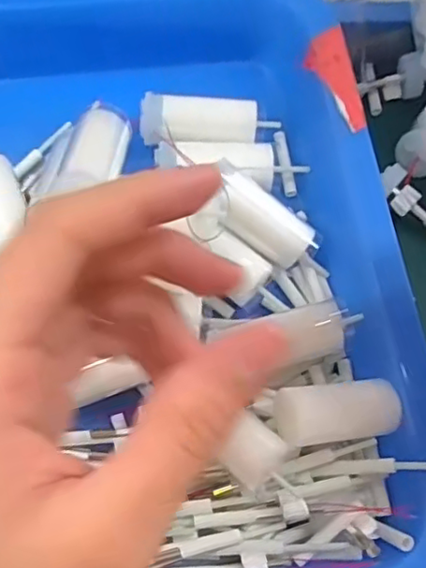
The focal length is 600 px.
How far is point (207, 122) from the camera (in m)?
0.245
